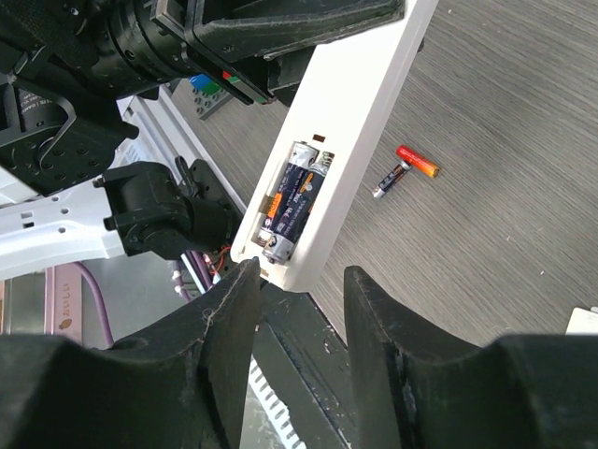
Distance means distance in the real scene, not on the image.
line length the point at <380, 361> to the point at <491, 114>: 0.315 m.
closer one (the point at <282, 157>, the point at <374, 330>): The point at <374, 330>.
the point at <491, 114> z distance from camera: 0.328 m.
nearest to cam (the point at <107, 108>|the point at <380, 361>): The point at <380, 361>.
the point at <121, 232> distance to camera: 0.369 m.
distance camera to the point at <111, 79>: 0.243 m.
